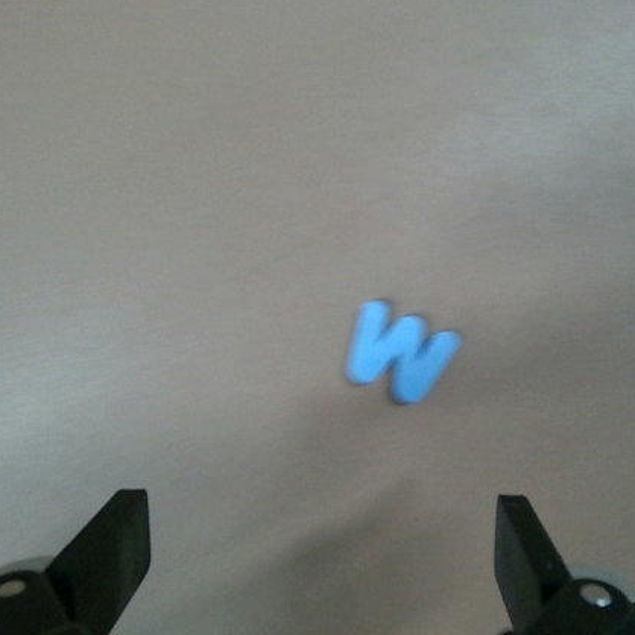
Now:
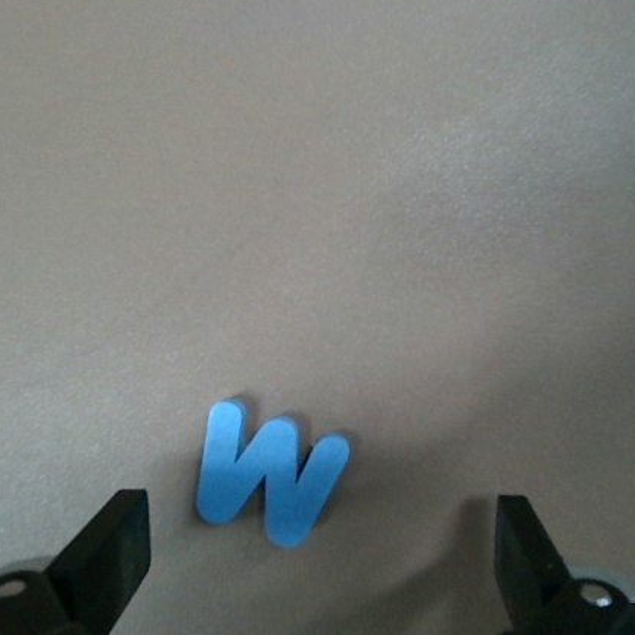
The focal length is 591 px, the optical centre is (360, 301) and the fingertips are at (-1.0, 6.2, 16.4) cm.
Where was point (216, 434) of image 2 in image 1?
[365, 322]
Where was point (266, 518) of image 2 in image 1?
[396, 381]
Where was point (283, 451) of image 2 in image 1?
[410, 338]
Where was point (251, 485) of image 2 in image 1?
[387, 358]
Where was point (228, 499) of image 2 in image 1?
[370, 366]
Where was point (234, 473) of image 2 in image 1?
[376, 349]
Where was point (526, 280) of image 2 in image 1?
[587, 237]
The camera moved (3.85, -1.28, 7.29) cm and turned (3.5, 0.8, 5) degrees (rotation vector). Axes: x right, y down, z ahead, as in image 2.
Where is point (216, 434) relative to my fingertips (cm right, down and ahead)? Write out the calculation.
Same point in image 1: (365, 322)
Lens distortion: small
Without the rotation = (365, 322) rotated by (-3.5, -0.8, -5) degrees = (360, 358)
Disparity in x = 360 - 216 = 144 px
Pixels from centre = 360 - 360 = 0 px
Depth = (focal length * move right - pixels from centre * move ahead) / disparity = (591 * 3.85 - 0 * 7.29) / 144 = (2275.35 - 0) / 144 = 2275.35 / 144 = 15.8 cm
Right of the camera = (x - centre x) * depth / focal length = (216 - 360) * 15.8 / 591 = -3.8 cm
Down from the camera = (y - centre y) * depth / focal length = (434 - 301) * 15.8 / 591 = 3.6 cm
Offset = (right, down, depth) - fingertips = (-3.8, 3.6, 15.8) - (-1.0, 6.2, 16.4) = (-2.8, -2.6, -0.6) cm
Between the fingers? no
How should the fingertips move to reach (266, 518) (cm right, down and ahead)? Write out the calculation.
Same point in image 1: (396, 381)
Lens distortion: small
Without the rotation = (396, 381) rotated by (-3.5, -0.8, -5) degrees = (397, 415)
Disparity in x = 397 - 266 = 131 px
Pixels from centre = 397 - 360 = 37 px
Depth = (focal length * move right - pixels from centre * move ahead) / disparity = (591 * 3.85 - 37 * 7.29) / 131 = (2275.35 - 269.73) / 131 = 2005.62 / 131 = 15.3 cm
Right of the camera = (x - centre x) * depth / focal length = (266 - 360) * 15.3 / 591 = -2.4 cm
Down from the camera = (y - centre y) * depth / focal length = (518 - 301) * 15.3 / 591 = 5.6 cm
Offset = (right, down, depth) - fingertips = (-2.4, 5.6, 15.3) - (-1.0, 6.2, 16.4) = (-1.4, -0.6, -1.1) cm
Between the fingers? yes
